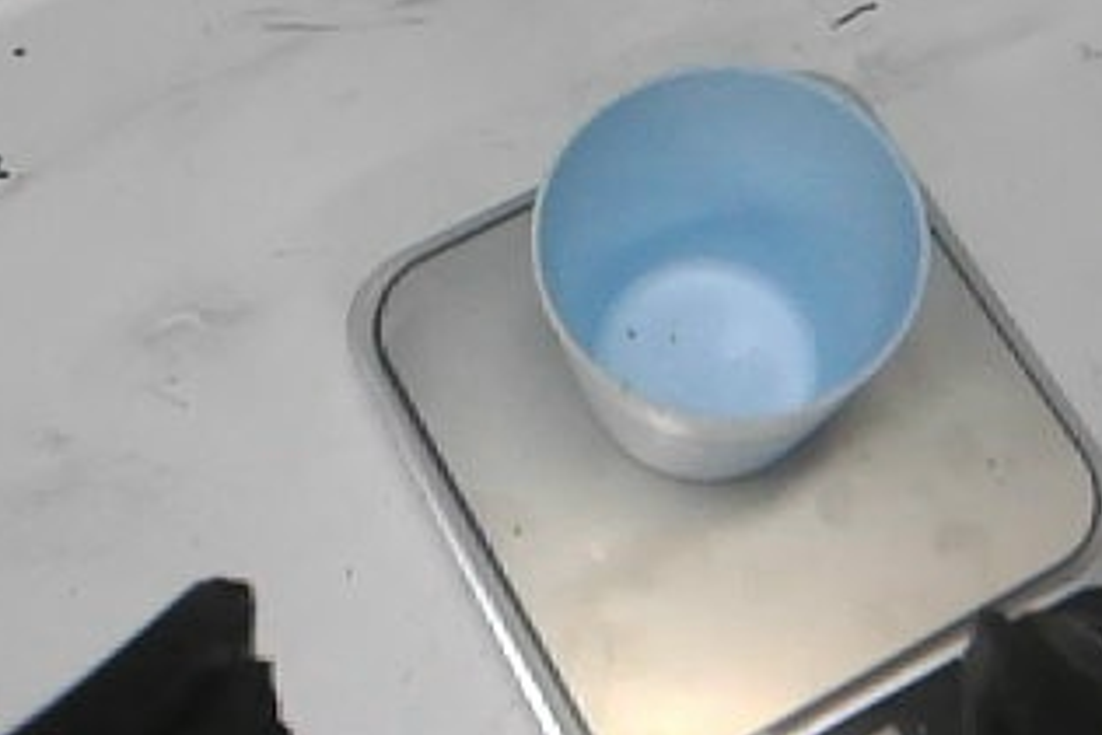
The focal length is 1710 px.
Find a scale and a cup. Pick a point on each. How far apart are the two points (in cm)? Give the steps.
Scale: pixel (736, 649), depth ≈ 38.2 cm
Cup: pixel (729, 229), depth ≈ 38.1 cm
Difference across the image ≈ 9.4 cm
Depth difference = 38.2 - 38.1 = 0.1 cm
Total distance = √(difference across the image² + depth difference²) = √(9.4² + 0.1²) = 9.4 cm
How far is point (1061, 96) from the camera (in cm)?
47.6
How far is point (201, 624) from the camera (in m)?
0.108
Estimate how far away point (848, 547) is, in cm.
39.0
